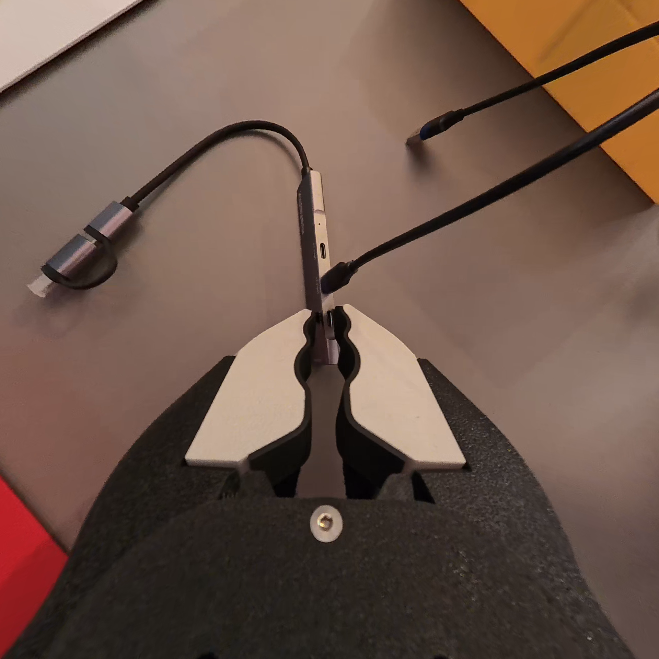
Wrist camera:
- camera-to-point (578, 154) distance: 0.066 m
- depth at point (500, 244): 0.183 m
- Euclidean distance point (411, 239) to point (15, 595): 0.215 m
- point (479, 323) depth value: 0.174 m
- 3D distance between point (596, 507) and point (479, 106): 0.264 m
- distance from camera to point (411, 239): 0.104 m
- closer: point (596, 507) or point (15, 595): Point (15, 595)
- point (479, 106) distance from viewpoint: 0.183 m
